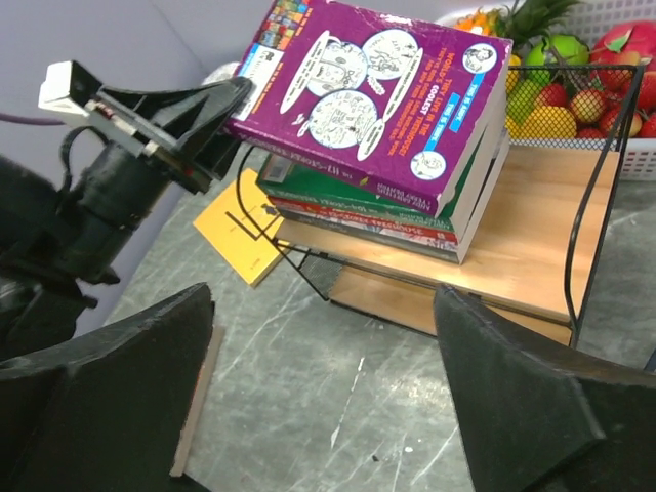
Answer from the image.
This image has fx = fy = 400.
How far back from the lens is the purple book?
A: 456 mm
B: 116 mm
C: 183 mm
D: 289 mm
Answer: D: 289 mm
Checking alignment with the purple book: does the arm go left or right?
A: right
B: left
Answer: A: right
